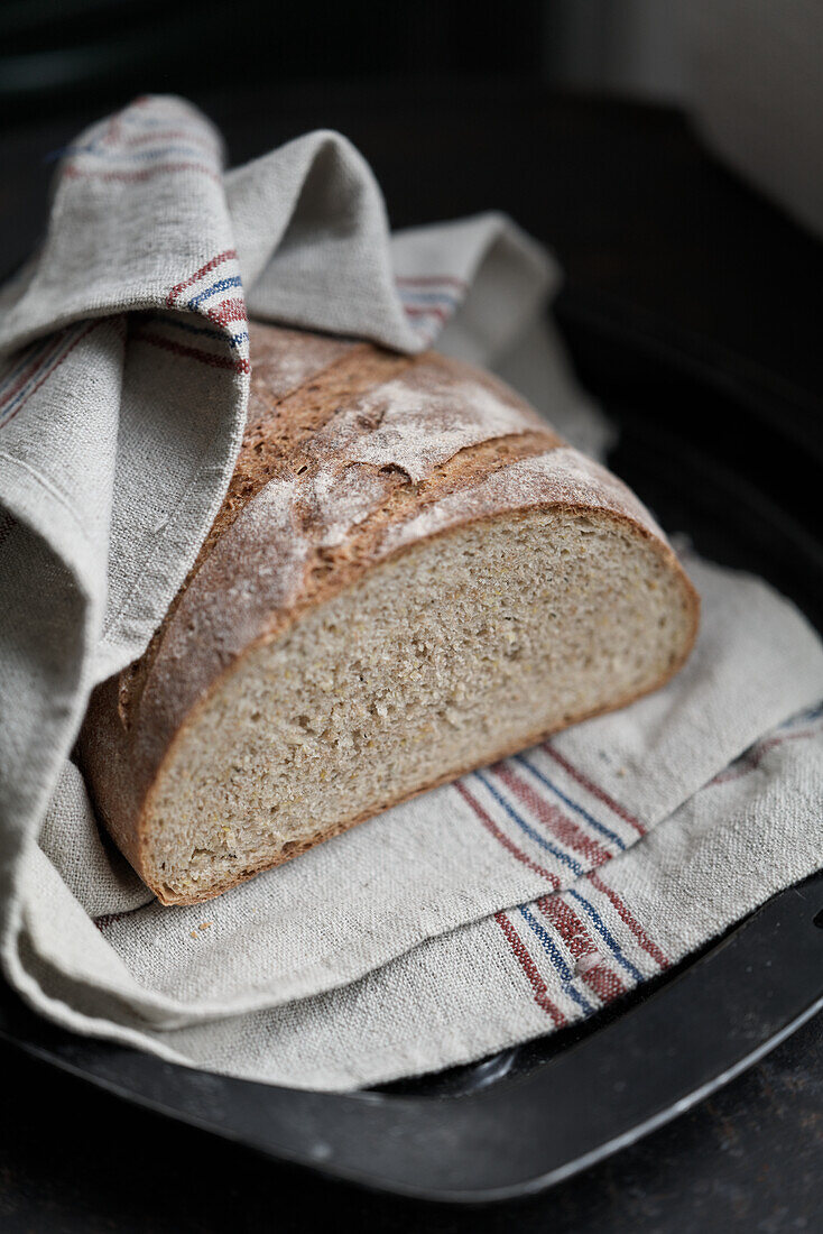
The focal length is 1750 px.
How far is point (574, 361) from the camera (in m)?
0.72
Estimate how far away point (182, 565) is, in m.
0.51
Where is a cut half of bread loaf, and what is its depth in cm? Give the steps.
Position in the image: (377, 613)
Endpoints: (105, 819), (579, 454)
Size in the image = √((579 - 105)² + (819 - 454)²) = 598 px
Physical size ≈ 18.0 cm
Distance = focal length · physical size / size in the image = 1750 · 18.0 / 598 = 52.7 cm
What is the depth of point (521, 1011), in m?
0.50
